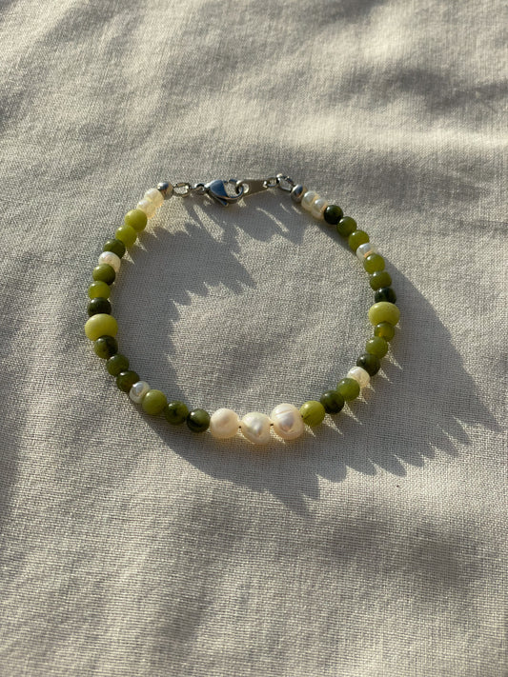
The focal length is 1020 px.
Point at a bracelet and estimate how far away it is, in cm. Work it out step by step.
Location: (228, 417)
Edge pixels: (91, 300), (394, 334)
Size in pixels = sqrt((394 - 91)**2 + (334 - 300)**2) = 305 px
Physical size ~ 6.0 cm
Distance from the camera = focal length * physical size / size in pixels = 1020 * 6.0 / 305 = 20.1 cm
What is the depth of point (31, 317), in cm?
20.0
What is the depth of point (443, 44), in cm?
24.1
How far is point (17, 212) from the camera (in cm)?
21.0
